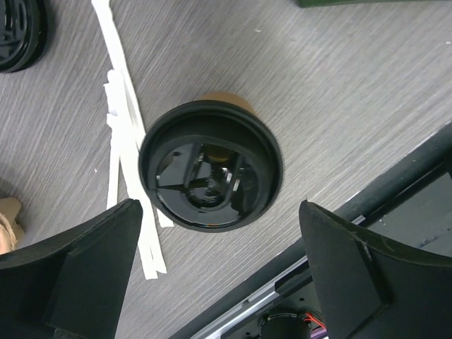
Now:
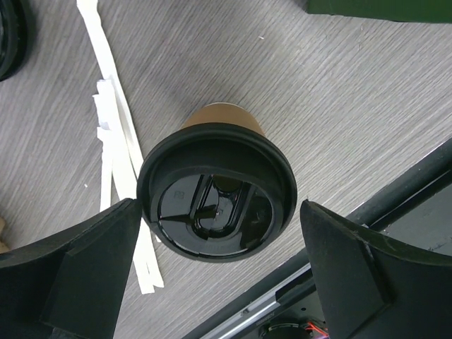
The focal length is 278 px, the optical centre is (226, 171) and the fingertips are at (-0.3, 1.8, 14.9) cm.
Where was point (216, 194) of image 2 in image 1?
[208, 167]
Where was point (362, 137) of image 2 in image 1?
[355, 126]
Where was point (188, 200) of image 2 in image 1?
[183, 170]
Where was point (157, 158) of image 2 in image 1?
[157, 131]
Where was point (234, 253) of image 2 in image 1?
[226, 223]
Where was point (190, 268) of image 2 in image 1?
[191, 255]
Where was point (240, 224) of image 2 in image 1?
[230, 193]
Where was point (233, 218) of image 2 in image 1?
[224, 188]
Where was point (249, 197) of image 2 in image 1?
[238, 166]
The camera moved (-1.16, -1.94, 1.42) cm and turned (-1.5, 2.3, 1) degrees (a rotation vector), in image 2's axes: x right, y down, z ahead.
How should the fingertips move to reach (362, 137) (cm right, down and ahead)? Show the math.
In image 1: (355, 126)
Lens distortion: small
Without the rotation = (355, 126) rotated by (1.5, -2.3, -1) degrees = (341, 117)
Disparity in x = 341 − 362 = -21 px
Pixels from centre = 341 − 226 = 115 px
Depth = (focal length × move right − pixels from centre × move ahead) ÷ disparity = (278 × (-1.16) − 115 × 1.42) ÷ (-21) = (-322.48 − 163.3) ÷ (-21) = -485.78 ÷ (-21) = 23.1 cm
Right of the camera = (x − centre x) × depth ÷ focal length = (362 − 226) × 23.1 ÷ 278 = 11.3 cm
Down from the camera = (y − centre y) × depth ÷ focal length = (137 − 171) × 23.1 ÷ 278 = -2.8 cm
Offset = (right, down, depth) − fingertips = (11.3, -2.8, 23.1) − (-0.3, 1.8, 14.9) = (11.6, -4.6, 8.2) cm
Is that point where the fingertips would close? no
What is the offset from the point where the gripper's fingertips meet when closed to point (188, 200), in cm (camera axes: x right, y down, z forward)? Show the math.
In image 1: (183, 170)
Lens distortion: small
Without the rotation = (183, 170) rotated by (1.5, -2.3, -1) degrees = (171, 164)
Disparity in y = 164 − 200 = -36 px
Pixels from centre = 164 − 171 = -7 px
Depth = (focal length × move down − pixels from centre × move ahead) ÷ disparity = (278 × (-1.94) − (-7) × 1.42) ÷ (-36) = (-539.32 − (-9.94)) ÷ (-36) = -529.38 ÷ (-36) = 14.7 cm
Right of the camera = (x − centre x) × depth ÷ focal length = (188 − 226) × 14.7 ÷ 278 = -2.0 cm
Down from the camera = (y − centre y) × depth ÷ focal length = (200 − 171) × 14.7 ÷ 278 = 1.5 cm
Offset = (right, down, depth) − fingertips = (-2.0, 1.5, 14.7) − (-0.3, 1.8, 14.9) = (-1.7, -0.3, -0.2) cm
Is that point where the fingertips would close? yes
